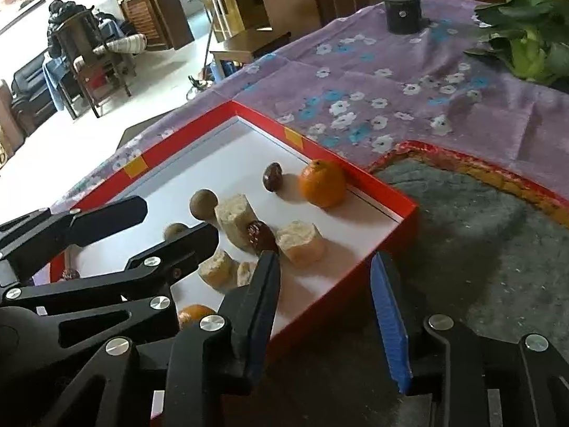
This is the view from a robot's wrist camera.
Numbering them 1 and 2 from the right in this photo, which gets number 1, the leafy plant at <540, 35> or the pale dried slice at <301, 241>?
The leafy plant
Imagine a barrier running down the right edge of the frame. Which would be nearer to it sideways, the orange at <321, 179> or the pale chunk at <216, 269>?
The orange
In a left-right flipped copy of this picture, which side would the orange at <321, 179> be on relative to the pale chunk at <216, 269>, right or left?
Left
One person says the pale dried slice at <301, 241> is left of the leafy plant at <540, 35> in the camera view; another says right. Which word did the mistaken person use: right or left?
Right
